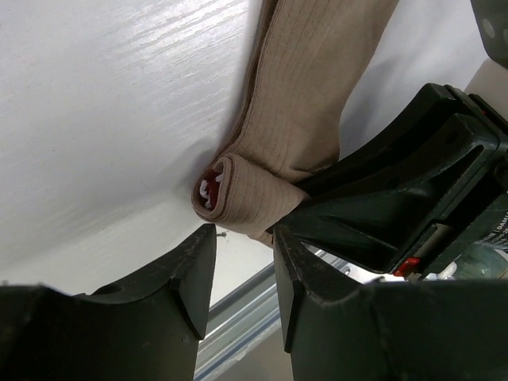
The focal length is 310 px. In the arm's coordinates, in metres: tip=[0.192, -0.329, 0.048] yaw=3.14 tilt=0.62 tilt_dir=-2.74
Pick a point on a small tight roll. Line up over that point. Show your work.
Small tight roll: pixel (238, 194)
Where the gripper would land: (228, 211)
Error right in the picture: about 0.006 m
Error up in the picture: about 0.008 m
Picture right, in the arm's axes = (cos(yaw), sin(yaw)) = (cos(3.14), sin(3.14)) = (-1.000, 0.002)
Picture up, in the arm's axes = (-sin(yaw), cos(yaw)) = (-0.002, -1.000)
Move = error right * picture right + error up * picture up = 0.006 * (-1.000, 0.002) + 0.008 * (-0.002, -1.000) = (-0.006, -0.008) m
Target = tip + move = (0.192, -0.329) + (-0.006, -0.008) = (0.186, -0.337) m
Distance to move = sqrt((-0.006)^2 + (-0.008)^2) = 0.010 m
Lined up already (within 0.02 m)? 0.010 < 0.02, so yes
